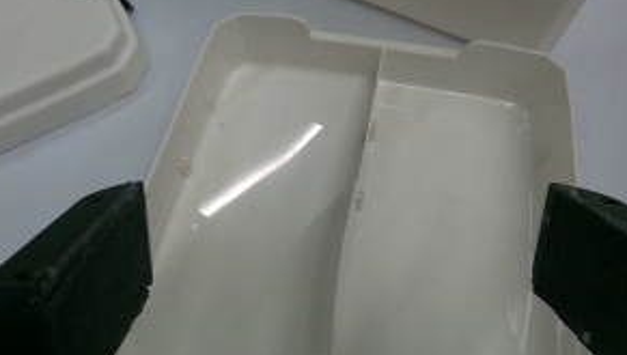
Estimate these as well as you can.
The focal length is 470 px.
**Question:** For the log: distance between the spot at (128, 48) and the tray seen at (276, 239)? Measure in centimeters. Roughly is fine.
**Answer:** 13cm

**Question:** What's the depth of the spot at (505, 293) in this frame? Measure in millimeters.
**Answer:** 192mm

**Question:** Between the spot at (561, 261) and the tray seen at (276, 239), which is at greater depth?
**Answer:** the tray seen at (276, 239)

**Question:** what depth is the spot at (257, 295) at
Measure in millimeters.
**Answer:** 192mm

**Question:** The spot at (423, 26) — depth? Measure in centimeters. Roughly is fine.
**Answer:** 26cm

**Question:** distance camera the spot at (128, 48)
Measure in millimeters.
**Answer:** 237mm

